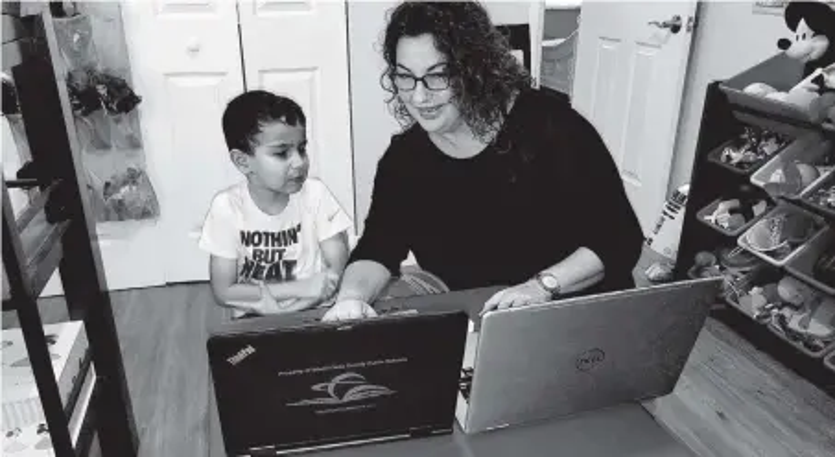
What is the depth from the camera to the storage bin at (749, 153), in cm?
226.6
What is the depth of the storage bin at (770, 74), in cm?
223.6
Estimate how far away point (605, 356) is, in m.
0.796
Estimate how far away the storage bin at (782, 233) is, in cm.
211.9
